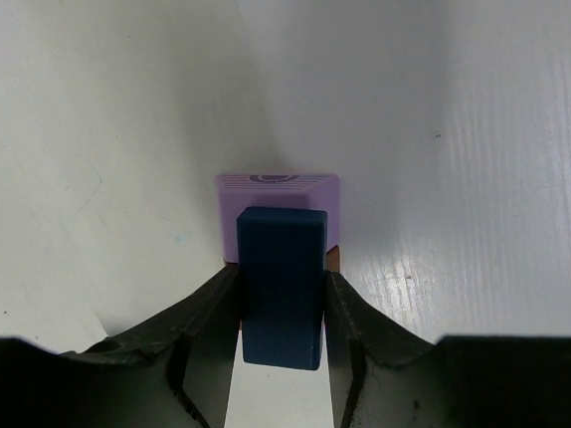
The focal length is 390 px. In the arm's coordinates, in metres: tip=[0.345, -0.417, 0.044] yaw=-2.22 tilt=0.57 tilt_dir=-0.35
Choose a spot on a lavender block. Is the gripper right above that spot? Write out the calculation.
Lavender block: at (278, 196)
Going straight down, the gripper lands at: (281, 278)
Error right in the image ≈ -0.001 m
Error up in the image ≈ 0.032 m
Image right, in the arm's axes = (cos(yaw), sin(yaw)) = (cos(-2.22), sin(-2.22)) = (-0.605, -0.797)
Image up, in the arm's axes = (-sin(yaw), cos(yaw)) = (0.797, -0.605)
Move = error right * image right + error up * image up = -0.001 * (-0.605, -0.797) + 0.032 * (0.797, -0.605) = (0.026, -0.019) m
Goal = tip + move = (0.345, -0.417) + (0.026, -0.019) = (0.371, -0.436) m
Distance to move = sqrt(0.026^2 + (-0.019)^2) = 0.032 m
Lined up (within 0.02 m)? 0.032 >= 0.02, so no
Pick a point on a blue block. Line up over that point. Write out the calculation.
Blue block: at (282, 286)
Going straight down, the gripper lands at: (281, 278)
Error right in the image ≈ 0.003 m
Error up in the image ≈ 0.003 m
Image right, in the arm's axes = (cos(yaw), sin(yaw)) = (cos(-2.22), sin(-2.22)) = (-0.605, -0.797)
Image up, in the arm's axes = (-sin(yaw), cos(yaw)) = (0.797, -0.605)
Move = error right * image right + error up * image up = 0.003 * (-0.605, -0.797) + 0.003 * (0.797, -0.605) = (0.001, -0.004) m
Goal = tip + move = (0.345, -0.417) + (0.001, -0.004) = (0.346, -0.421) m
Distance to move = sqrt(0.001^2 + (-0.004)^2) = 0.004 m
Lined up before the move (within 0.02 m)? 0.004 < 0.02, so yes
